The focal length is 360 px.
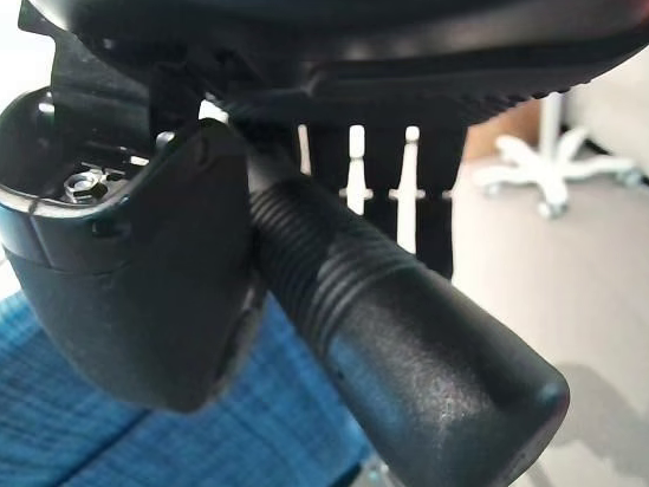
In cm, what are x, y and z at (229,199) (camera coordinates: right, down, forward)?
(-1.8, -0.9, 7.0)

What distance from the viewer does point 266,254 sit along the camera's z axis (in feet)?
0.264

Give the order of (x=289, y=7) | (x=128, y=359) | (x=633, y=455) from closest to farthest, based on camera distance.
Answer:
1. (x=289, y=7)
2. (x=128, y=359)
3. (x=633, y=455)

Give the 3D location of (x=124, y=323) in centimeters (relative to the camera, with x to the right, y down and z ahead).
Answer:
(-3.4, 1.4, 6.2)

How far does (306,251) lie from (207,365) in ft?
0.107

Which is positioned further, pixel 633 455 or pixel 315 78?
pixel 633 455

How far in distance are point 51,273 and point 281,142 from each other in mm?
63

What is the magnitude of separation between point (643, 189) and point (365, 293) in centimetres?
131.7

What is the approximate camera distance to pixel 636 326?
0.744 meters

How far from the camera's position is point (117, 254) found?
2.19 inches

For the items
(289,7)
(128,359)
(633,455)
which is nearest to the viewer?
(289,7)

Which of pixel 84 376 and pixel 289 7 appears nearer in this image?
pixel 289 7

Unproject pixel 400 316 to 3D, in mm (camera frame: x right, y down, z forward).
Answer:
(13, 13, 62)

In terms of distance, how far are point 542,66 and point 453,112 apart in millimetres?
21

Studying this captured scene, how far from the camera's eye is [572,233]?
98.9cm

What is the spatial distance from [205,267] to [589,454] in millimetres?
842

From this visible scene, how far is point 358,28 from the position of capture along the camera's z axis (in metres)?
0.047

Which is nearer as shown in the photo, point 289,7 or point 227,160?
point 289,7

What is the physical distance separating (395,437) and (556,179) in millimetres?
1297

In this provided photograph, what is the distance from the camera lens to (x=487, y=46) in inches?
1.99

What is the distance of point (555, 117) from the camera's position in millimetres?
1076

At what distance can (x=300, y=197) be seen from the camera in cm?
8.4

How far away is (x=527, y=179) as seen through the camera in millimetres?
1185
